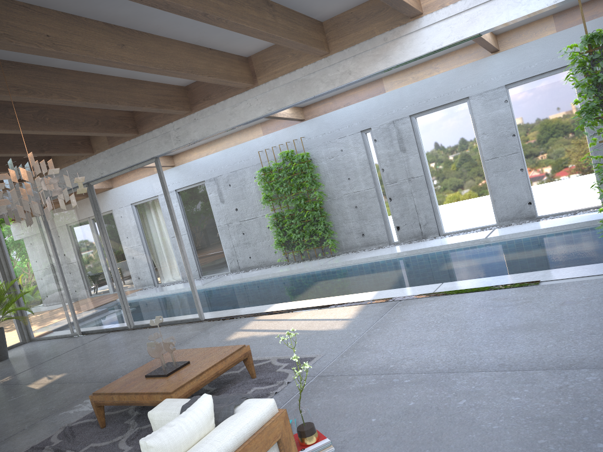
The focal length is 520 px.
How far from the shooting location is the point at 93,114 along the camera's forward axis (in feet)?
24.8

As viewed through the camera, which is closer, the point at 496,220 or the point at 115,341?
the point at 115,341

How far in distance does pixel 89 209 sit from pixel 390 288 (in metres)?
5.61

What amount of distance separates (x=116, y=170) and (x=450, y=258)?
568 cm

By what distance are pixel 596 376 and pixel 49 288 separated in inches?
391

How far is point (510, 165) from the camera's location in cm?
949

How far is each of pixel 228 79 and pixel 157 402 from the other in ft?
12.9

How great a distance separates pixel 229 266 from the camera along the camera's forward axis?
1348cm

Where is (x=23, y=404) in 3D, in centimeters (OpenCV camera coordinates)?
(-340, 218, 639)

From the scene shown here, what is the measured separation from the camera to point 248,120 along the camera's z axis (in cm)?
709

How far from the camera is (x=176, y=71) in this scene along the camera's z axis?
572cm

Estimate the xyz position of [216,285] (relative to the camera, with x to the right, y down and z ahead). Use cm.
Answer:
(-204, 143, 1251)

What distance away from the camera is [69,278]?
10.2 m

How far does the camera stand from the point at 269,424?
2.97 metres

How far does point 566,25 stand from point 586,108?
4685 millimetres

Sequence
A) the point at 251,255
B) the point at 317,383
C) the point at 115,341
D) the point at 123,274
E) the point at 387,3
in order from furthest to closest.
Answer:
the point at 251,255 > the point at 123,274 > the point at 115,341 > the point at 387,3 > the point at 317,383

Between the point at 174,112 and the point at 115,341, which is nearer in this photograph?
the point at 174,112

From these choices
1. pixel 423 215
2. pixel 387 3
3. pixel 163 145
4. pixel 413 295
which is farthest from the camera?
pixel 423 215

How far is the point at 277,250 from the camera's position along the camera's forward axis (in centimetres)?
1235

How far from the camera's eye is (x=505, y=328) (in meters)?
4.62

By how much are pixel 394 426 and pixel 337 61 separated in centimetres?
432

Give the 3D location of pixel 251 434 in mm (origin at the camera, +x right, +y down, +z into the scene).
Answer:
(-274, 1147, 2879)

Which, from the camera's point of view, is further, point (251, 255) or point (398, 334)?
point (251, 255)
